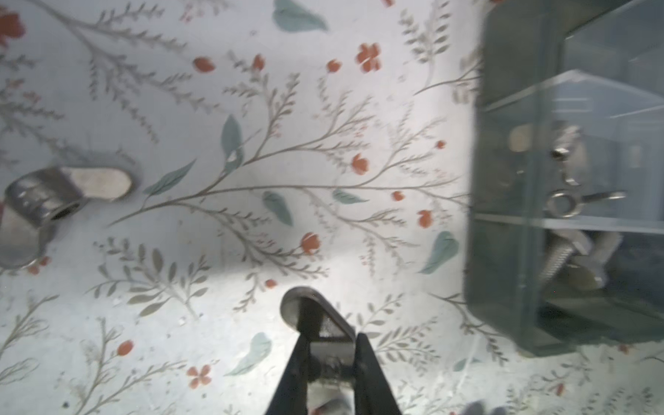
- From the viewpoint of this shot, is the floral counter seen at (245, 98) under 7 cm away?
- no
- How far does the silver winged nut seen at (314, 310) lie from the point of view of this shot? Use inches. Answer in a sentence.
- In camera coordinates, the silver winged nut seen at (314, 310) has a depth of 3.6 in.
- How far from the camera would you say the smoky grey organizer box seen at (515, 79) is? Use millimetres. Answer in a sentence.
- The smoky grey organizer box seen at (515, 79) lies at roughly 140 mm from the camera.
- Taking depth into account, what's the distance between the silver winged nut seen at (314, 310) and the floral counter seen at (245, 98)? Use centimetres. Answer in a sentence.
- Taking depth into account, the silver winged nut seen at (314, 310) and the floral counter seen at (245, 98) are 10.7 cm apart.
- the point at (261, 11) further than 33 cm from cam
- no
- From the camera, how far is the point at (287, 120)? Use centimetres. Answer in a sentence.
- The camera sees the point at (287, 120) at a depth of 14.0 cm.
